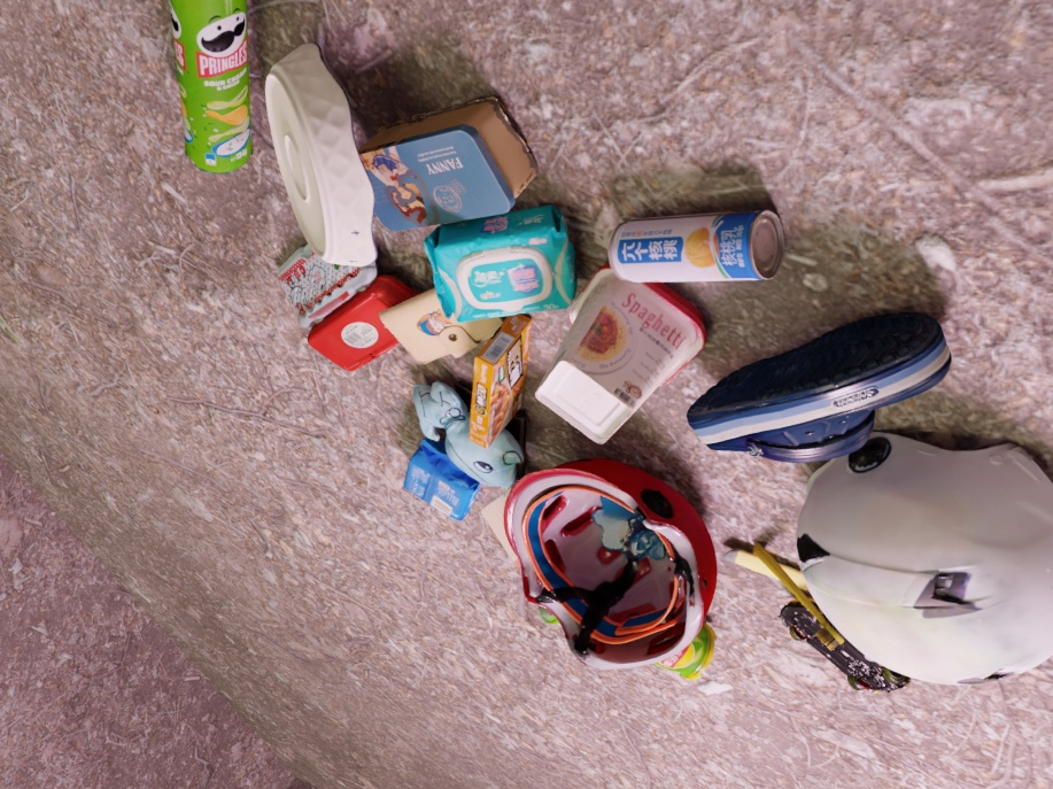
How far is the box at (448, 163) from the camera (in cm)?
93.1
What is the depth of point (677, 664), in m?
1.223
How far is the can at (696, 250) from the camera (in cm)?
84.2
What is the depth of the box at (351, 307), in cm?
118.8
